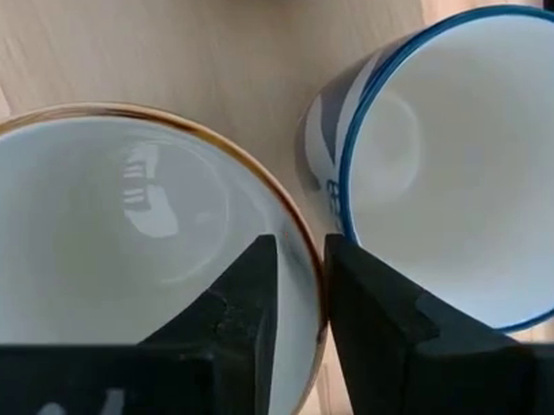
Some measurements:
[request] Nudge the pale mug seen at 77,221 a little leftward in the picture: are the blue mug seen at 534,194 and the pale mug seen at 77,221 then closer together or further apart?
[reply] further apart
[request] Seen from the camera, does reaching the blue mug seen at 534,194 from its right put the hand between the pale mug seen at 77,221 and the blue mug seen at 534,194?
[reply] no
